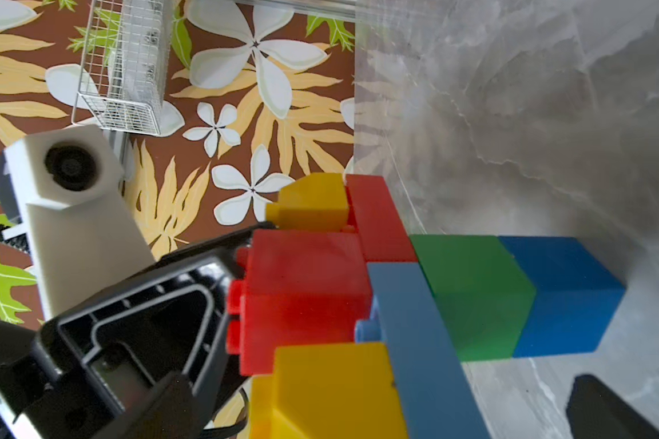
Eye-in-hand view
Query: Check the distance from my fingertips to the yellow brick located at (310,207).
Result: 8.2 cm
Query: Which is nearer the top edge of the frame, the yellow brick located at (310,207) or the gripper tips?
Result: the yellow brick located at (310,207)
